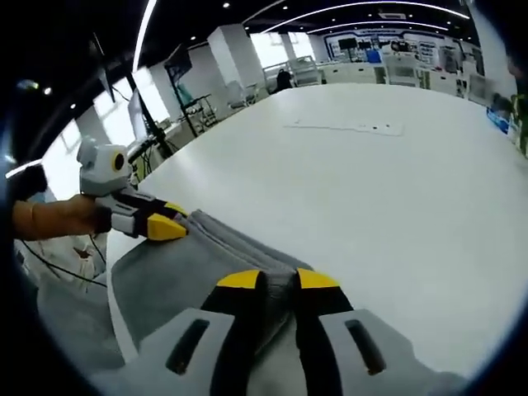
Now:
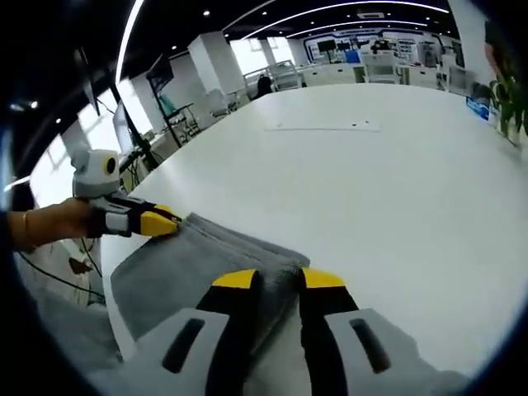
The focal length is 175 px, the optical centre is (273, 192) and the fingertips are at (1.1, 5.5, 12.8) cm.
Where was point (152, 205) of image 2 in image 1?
[162, 203]
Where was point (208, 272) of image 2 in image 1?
[212, 272]
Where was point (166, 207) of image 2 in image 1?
[176, 205]
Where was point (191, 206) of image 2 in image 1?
[202, 201]
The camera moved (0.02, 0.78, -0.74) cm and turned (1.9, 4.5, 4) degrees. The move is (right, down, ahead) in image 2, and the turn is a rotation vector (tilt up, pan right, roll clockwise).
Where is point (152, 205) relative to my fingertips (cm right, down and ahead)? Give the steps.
In image 1: (162, 203)
Lens distortion: too large to triangulate
Depth ≈ 21.0 cm
Right of the camera ≈ -17.7 cm
Down from the camera ≈ 1.9 cm
Offset = (right, down, depth) − fingertips = (-17.7, 1.9, 21.0) − (1.1, 5.5, 12.8) = (-18.8, -3.6, 8.2) cm
Between the fingers? no
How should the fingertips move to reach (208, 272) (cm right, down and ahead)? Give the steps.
In image 1: (212, 272)
Lens distortion: large, but it has little effect on this depth
Without the rotation = (212, 272) rotated by (-1.9, -4.5, -4) degrees = (201, 286)
Disparity in y = 286 − 272 = 14 px
Pixels from centre = 286 − 192 = 94 px
Depth = (focal length × move down − pixels from centre × move ahead) / disparity = (175 × 0.78 − 94 × (-0.74)) / 14 = (136.5 − (-69.56)) / 14 = 206.06 / 14 = 14.7 cm
Right of the camera ≈ -6.2 cm
Down from the camera ≈ 7.8 cm
Offset = (right, down, depth) − fingertips = (-6.2, 7.8, 14.7) − (1.1, 5.5, 12.8) = (-7.3, 2.3, 1.9) cm
Between the fingers? no
